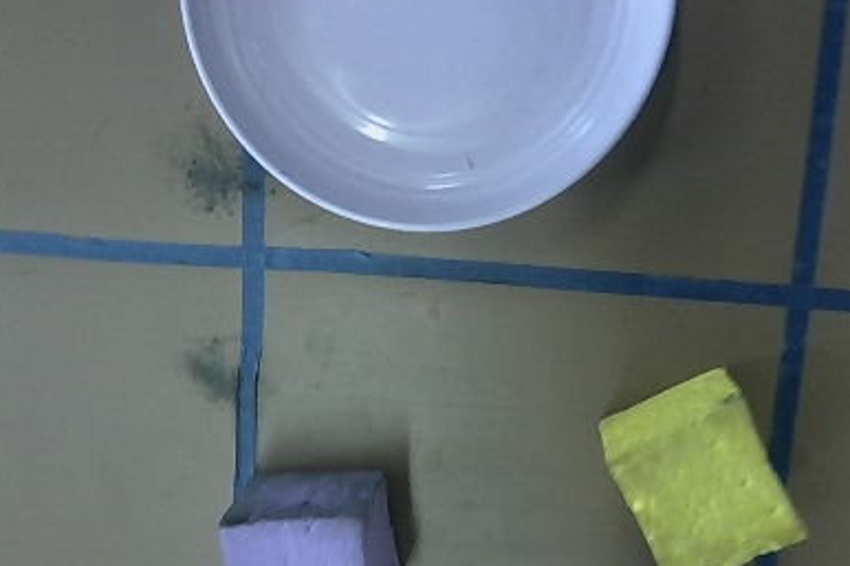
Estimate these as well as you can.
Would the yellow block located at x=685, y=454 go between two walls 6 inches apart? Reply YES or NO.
YES
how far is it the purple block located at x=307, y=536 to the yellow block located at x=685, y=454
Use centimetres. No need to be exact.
Approximately 15 centimetres
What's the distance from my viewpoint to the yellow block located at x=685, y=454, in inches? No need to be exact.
Approximately 16 inches
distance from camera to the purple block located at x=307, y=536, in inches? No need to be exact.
Approximately 16 inches
